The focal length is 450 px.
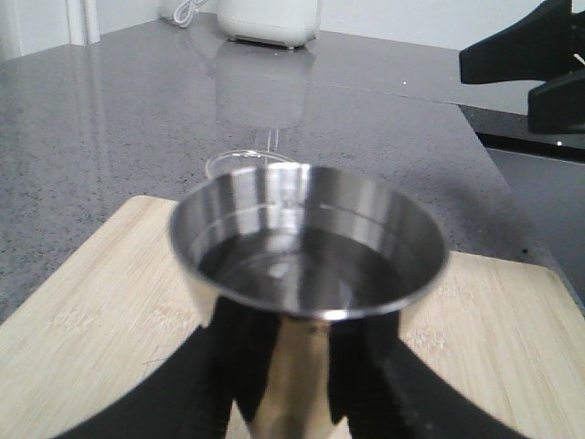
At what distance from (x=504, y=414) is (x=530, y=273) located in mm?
114

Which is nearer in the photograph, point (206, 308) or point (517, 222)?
point (206, 308)

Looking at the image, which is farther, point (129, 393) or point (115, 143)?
point (115, 143)

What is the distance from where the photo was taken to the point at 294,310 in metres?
0.064

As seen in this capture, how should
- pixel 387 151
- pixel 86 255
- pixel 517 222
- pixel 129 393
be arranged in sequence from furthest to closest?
pixel 387 151, pixel 517 222, pixel 86 255, pixel 129 393

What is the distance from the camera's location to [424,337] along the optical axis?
21.5 cm

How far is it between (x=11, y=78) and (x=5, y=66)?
0.168 ft

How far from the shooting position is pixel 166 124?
0.452 metres

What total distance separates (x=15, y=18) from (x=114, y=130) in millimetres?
300

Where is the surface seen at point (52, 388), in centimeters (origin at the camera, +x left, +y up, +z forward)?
(8.9, -6.9, 16.8)

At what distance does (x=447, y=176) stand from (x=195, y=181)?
23.8cm

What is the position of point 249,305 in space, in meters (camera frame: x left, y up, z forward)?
(0.006, -0.015, 0.065)

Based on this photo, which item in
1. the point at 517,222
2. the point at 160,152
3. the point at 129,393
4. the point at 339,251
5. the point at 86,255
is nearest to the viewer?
the point at 129,393

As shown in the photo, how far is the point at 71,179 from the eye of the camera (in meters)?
0.333

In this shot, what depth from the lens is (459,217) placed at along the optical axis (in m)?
0.365

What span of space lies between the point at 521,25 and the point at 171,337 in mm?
264

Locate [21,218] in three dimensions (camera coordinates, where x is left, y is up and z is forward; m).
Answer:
(0.170, -0.010, 0.284)

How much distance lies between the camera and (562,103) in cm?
20.8

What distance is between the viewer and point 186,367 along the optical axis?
7.6 cm

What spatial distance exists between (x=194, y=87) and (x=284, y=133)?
169 millimetres

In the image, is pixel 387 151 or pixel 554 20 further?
pixel 387 151

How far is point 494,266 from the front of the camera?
0.903 ft

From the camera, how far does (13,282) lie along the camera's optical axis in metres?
0.234
